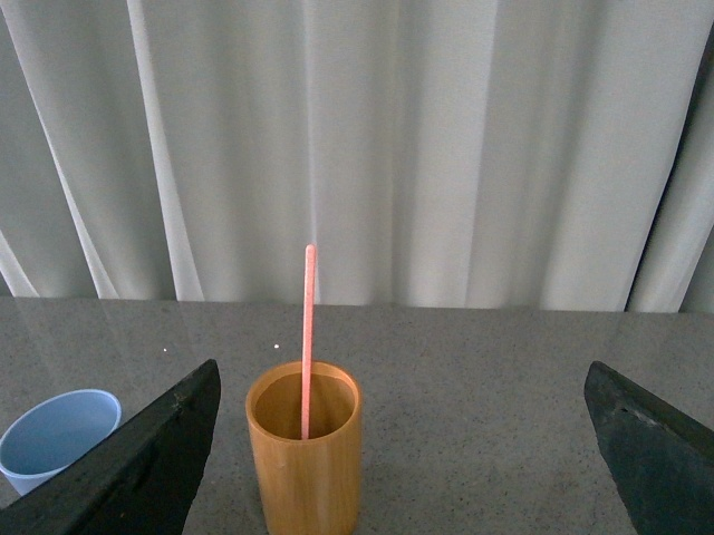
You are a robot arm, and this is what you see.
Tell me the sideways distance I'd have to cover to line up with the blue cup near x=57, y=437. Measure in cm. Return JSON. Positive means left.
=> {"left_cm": 24.9}
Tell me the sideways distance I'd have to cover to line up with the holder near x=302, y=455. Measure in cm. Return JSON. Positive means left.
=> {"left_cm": 4.3}
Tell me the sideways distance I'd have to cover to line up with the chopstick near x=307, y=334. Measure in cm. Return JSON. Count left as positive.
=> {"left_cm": 4.6}
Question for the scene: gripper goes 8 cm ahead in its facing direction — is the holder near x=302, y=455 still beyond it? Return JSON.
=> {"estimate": true}
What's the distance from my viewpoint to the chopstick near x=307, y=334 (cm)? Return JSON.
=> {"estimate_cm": 33.5}
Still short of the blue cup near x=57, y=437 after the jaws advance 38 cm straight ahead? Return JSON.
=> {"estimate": false}
